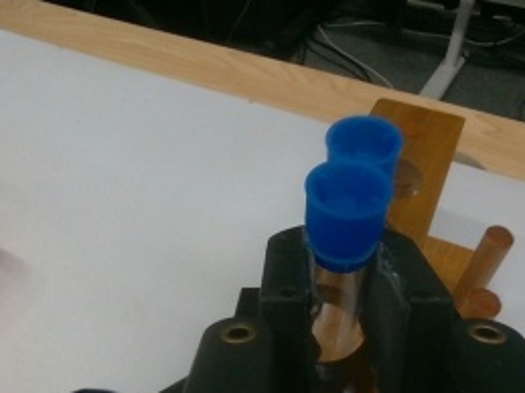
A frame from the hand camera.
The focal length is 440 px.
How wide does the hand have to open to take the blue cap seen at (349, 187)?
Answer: Something like 1.3 cm.
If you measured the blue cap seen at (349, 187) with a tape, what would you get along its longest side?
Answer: Best guess, 1.9 cm.
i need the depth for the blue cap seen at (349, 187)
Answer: The blue cap seen at (349, 187) sits about 7.4 cm away.
